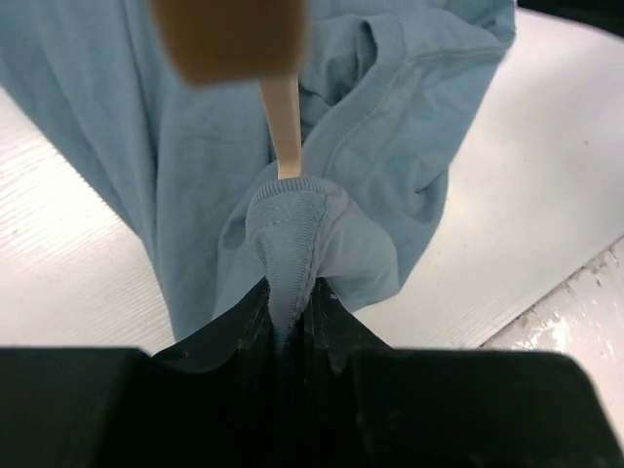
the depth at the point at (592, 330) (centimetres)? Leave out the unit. 34
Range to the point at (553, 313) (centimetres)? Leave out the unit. 33
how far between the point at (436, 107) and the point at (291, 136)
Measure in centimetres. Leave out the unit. 22
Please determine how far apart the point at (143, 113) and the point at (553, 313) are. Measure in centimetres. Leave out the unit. 37
